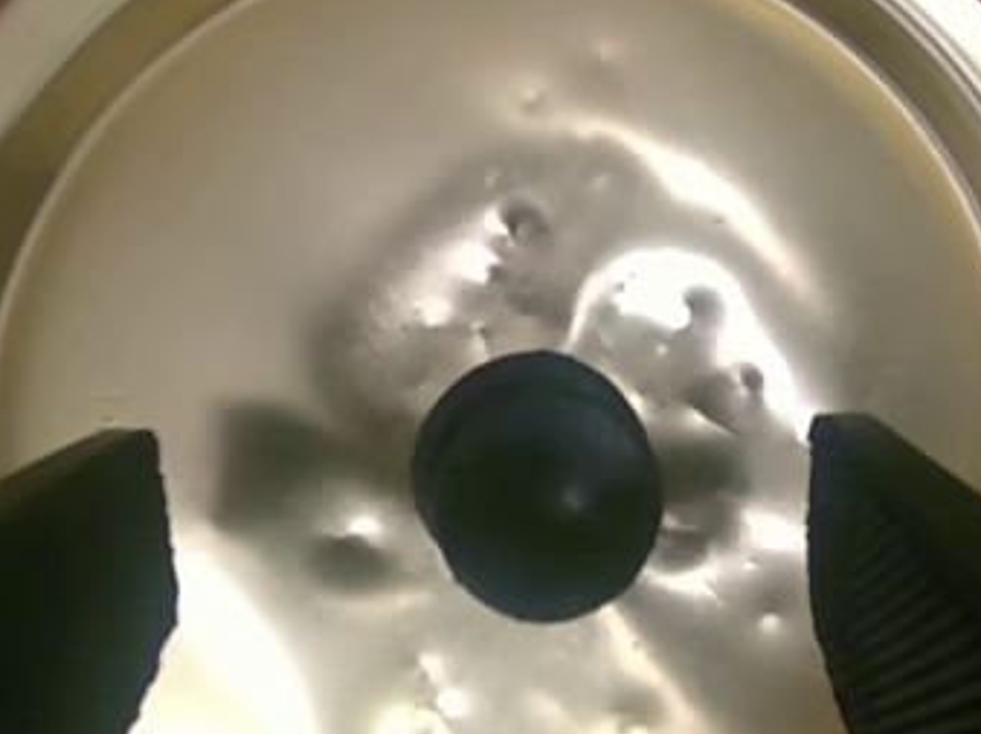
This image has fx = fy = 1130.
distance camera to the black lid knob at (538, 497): 4.3 inches
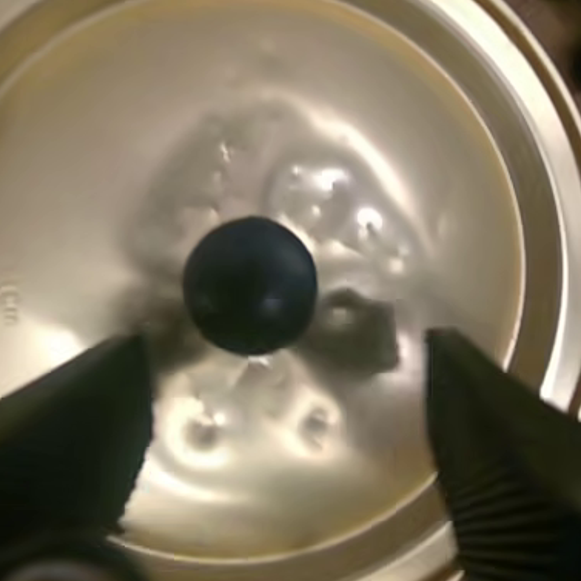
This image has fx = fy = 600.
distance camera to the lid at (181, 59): 5.2 inches
